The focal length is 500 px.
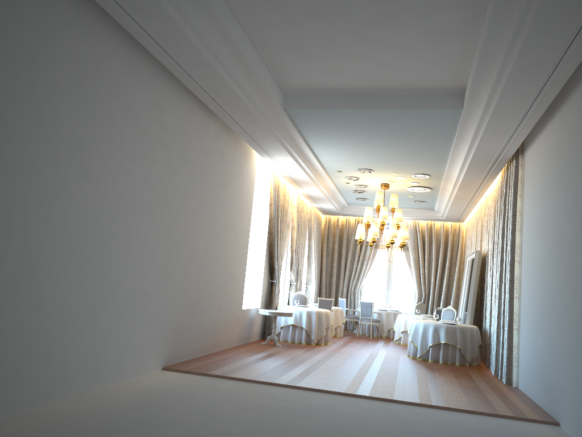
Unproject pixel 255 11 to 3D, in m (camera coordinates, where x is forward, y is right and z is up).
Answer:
(6.00, -0.42, 2.47)

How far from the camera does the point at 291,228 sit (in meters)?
14.8

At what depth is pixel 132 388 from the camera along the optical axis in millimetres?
6144

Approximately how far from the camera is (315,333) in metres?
12.2

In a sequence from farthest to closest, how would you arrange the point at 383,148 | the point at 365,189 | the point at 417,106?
the point at 365,189 > the point at 383,148 > the point at 417,106

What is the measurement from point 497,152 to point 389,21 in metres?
4.16

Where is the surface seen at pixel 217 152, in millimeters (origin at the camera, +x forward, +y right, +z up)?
(9054, -1322, 1189)

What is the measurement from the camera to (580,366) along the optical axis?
220 inches

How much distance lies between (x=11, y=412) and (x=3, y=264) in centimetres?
139

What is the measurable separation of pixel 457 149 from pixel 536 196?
2102 millimetres

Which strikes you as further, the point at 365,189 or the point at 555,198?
the point at 365,189

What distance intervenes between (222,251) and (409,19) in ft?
17.9

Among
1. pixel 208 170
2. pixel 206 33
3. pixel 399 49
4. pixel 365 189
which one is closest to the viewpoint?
pixel 206 33

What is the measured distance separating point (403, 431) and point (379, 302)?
1950cm

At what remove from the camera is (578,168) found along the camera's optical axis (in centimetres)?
604

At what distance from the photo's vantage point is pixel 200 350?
882cm

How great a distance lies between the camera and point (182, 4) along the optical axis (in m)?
5.31

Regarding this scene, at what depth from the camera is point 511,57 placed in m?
5.63

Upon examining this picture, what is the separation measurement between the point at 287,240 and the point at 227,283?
4135 millimetres

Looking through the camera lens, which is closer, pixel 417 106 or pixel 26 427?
pixel 26 427

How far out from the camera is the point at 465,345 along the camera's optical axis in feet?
36.2

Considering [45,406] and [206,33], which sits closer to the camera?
[45,406]

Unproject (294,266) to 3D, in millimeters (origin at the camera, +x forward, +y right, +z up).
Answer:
(14825, 109, -1396)
